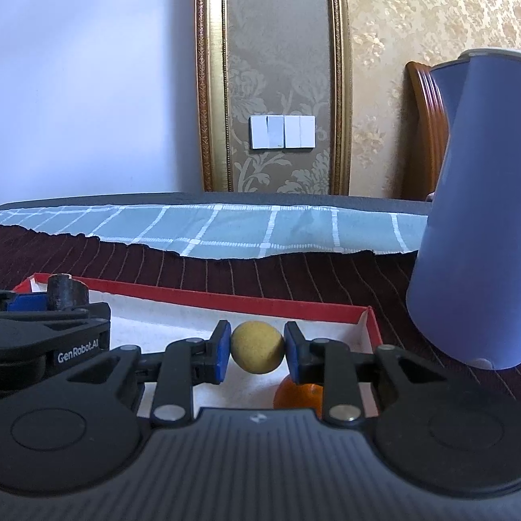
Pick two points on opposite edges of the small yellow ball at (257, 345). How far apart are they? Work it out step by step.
Actual size ≈ 2.4 cm
Edges: (257, 320), (257, 374)
Apparent size = 374 - 320 = 54 px
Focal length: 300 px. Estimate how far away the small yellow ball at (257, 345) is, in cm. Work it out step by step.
Distance from the camera = focal length × actual size / apparent size = 300 × 2.4 / 54 = 13.3 cm
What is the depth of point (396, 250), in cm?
35.1
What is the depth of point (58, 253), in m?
0.355
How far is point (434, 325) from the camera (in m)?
0.206
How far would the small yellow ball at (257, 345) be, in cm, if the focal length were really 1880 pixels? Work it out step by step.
Distance from the camera = focal length × actual size / apparent size = 1880 × 2.4 / 54 = 83.6 cm
